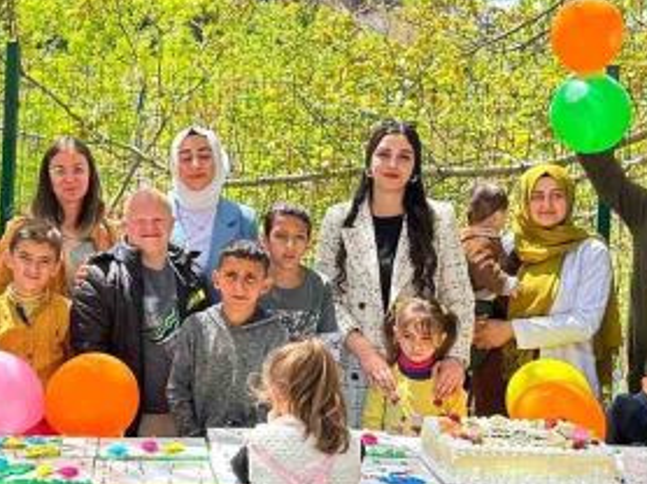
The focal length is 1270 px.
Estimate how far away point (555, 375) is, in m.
4.47
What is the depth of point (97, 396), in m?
4.29
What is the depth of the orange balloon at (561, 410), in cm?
438.7
